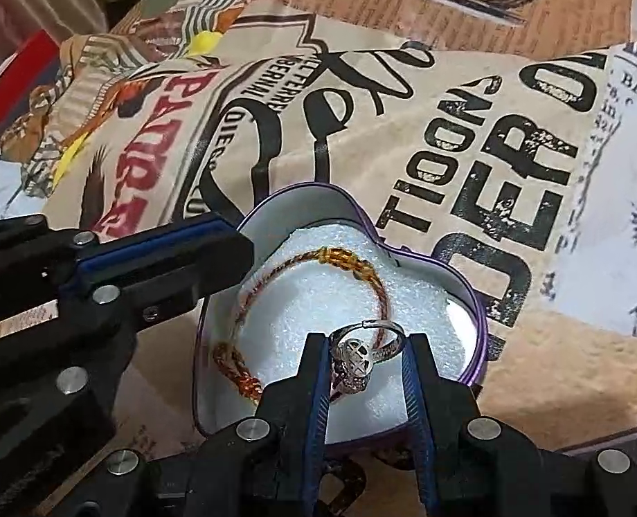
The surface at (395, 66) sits 259 mm from the camera.
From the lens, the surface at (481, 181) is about 167 mm away.
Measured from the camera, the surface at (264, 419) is 86 mm away.
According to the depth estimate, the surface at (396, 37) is 322 mm from the camera.
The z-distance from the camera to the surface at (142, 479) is 66 mm.
